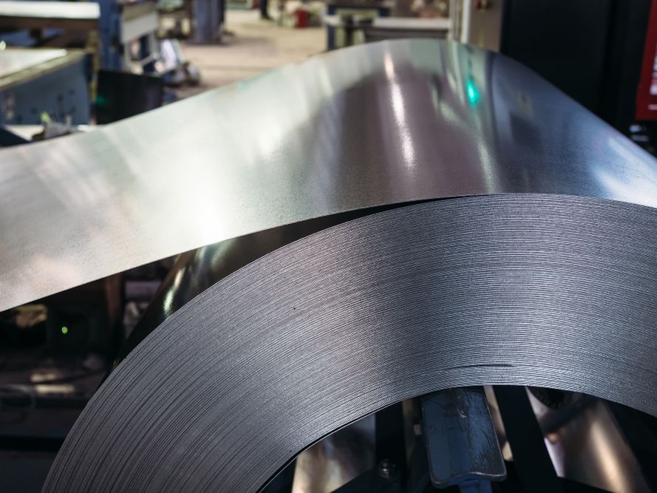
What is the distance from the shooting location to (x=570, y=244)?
0.80 m

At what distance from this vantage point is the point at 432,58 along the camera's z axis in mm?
1697

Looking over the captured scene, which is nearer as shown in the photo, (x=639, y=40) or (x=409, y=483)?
(x=409, y=483)

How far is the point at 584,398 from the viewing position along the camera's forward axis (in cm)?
154

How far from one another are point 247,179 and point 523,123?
0.41 metres

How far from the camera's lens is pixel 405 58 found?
1708 mm

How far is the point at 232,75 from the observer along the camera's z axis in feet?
24.5

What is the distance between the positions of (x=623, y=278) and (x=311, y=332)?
0.33m

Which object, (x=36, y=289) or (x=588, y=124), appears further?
(x=588, y=124)

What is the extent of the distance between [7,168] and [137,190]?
0.42 meters

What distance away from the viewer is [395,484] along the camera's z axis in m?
1.05

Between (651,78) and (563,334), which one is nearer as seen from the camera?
(563,334)

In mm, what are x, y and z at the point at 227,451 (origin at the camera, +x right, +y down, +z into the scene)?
(-108, 218, 829)

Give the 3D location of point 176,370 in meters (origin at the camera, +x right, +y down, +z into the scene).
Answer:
(-0.16, 0.13, 0.81)

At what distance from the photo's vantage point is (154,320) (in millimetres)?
994

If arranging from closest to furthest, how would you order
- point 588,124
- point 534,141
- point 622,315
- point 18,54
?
point 622,315, point 534,141, point 588,124, point 18,54

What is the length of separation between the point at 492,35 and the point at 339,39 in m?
3.54

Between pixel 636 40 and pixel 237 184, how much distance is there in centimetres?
189

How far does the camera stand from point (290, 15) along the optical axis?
11.8 meters

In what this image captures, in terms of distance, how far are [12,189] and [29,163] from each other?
0.43 ft

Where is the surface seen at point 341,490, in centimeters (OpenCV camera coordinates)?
(2, 33, 106)

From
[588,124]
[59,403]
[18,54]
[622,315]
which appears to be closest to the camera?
[622,315]

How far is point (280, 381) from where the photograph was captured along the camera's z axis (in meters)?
0.83
